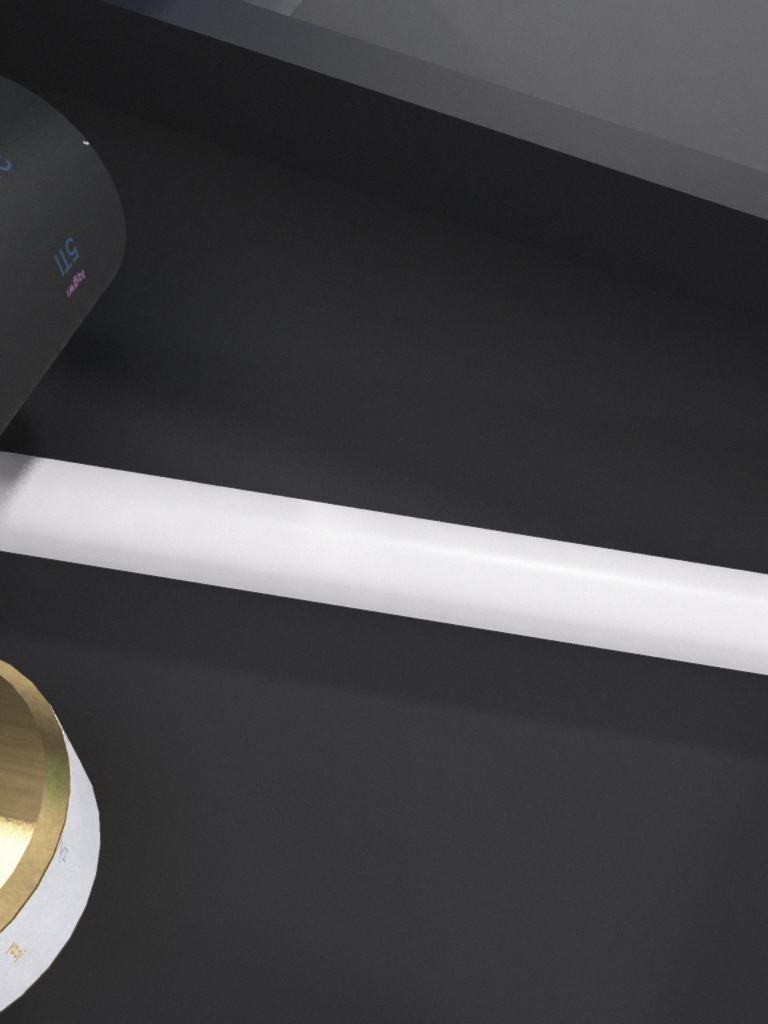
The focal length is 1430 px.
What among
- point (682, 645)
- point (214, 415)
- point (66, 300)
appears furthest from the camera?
point (214, 415)

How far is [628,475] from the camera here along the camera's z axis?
1.237ft

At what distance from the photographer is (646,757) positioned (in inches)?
14.54

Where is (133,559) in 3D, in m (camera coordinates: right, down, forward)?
(-0.062, 0.012, 0.354)

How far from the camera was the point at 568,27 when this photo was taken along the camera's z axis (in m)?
0.393

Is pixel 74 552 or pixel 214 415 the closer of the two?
pixel 74 552

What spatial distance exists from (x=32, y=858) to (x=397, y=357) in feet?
0.533

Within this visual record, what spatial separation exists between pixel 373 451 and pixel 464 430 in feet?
0.081

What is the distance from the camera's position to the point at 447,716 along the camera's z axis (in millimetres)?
370

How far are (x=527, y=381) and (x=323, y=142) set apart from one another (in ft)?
0.268

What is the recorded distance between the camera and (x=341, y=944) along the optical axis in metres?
0.364

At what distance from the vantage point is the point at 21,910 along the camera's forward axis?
28.4 centimetres

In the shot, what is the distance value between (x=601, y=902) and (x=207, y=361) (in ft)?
0.570

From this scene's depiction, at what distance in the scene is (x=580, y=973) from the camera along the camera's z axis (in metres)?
0.364

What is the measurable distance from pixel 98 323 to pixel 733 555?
0.179m

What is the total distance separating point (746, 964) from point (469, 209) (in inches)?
8.09

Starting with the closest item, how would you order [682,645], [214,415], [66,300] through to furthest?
[66,300] < [682,645] < [214,415]

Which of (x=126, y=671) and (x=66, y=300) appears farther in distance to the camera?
(x=126, y=671)

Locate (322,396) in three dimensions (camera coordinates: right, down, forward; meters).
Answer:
(-0.016, -0.031, 0.379)

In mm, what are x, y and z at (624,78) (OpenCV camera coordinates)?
(66, -119, 391)

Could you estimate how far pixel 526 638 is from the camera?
372mm

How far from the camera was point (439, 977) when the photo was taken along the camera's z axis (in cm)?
36.3
